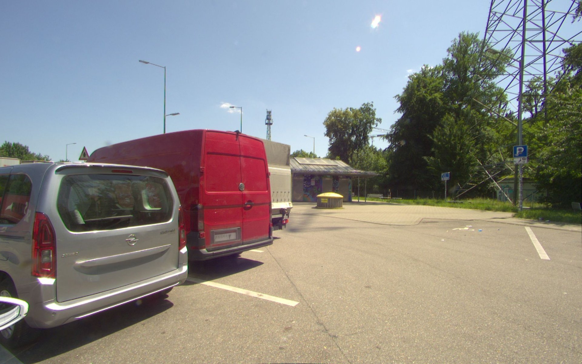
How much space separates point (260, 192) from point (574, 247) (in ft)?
27.6

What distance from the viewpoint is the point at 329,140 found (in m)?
68.2

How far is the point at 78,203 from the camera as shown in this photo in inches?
124

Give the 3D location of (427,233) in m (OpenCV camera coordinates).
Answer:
(4.83, 1.55, 10.52)

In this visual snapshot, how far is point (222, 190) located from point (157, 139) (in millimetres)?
1770

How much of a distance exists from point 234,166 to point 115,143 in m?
3.23

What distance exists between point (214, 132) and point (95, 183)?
2.34 m

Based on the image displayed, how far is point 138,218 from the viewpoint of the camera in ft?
11.3

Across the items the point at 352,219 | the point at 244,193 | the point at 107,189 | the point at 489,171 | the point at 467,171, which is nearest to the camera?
the point at 107,189

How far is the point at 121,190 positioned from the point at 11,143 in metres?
88.4

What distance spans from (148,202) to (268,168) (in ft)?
8.72

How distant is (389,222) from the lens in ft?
46.0

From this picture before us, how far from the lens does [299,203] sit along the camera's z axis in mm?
25488

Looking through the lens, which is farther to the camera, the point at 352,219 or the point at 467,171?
the point at 467,171

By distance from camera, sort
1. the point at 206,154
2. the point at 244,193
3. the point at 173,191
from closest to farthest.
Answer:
1. the point at 173,191
2. the point at 206,154
3. the point at 244,193

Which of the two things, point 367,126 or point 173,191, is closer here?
point 173,191

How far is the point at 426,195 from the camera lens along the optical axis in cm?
4936

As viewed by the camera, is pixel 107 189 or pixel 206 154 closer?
pixel 107 189

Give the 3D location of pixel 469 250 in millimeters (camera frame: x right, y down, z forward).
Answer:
(4444, 1501, 7397)

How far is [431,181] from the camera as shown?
159ft

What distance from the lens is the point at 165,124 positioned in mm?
27226

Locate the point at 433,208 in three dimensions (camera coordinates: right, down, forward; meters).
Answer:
(10.77, 1.54, 22.58)

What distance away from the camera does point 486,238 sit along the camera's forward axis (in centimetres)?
936
